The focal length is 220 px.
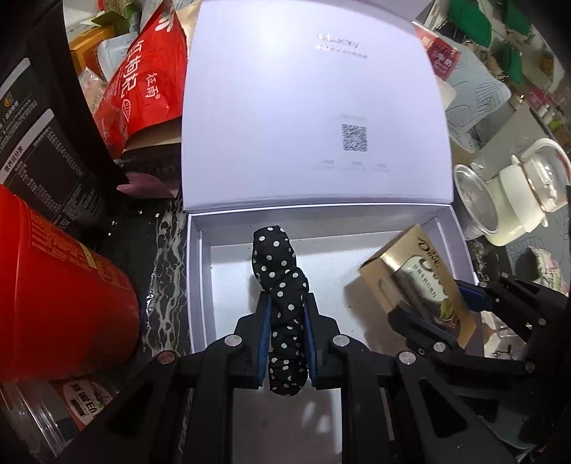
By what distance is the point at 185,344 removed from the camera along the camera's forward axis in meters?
0.147

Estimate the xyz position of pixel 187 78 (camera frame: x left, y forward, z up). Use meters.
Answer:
(0.062, 0.102, 0.105)

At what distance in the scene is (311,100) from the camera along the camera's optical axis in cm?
12.0

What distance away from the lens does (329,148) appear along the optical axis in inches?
5.06

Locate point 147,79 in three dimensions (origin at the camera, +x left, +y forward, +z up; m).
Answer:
(0.099, 0.102, 0.117)

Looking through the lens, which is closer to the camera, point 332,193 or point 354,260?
point 332,193

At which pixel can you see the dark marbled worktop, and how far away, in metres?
(165, 271), 0.165 metres

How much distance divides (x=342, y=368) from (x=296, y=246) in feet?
0.403

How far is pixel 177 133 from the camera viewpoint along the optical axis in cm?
12.6

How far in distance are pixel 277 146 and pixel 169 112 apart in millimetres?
78

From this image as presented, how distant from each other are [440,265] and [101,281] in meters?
0.221

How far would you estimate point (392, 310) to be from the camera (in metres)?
0.122

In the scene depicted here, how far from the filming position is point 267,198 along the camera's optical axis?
0.422 ft

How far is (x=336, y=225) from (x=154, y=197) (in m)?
0.168

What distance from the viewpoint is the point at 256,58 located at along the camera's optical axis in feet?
0.352

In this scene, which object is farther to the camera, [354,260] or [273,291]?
[354,260]

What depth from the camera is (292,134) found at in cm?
12.3

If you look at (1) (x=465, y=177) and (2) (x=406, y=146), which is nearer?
(2) (x=406, y=146)
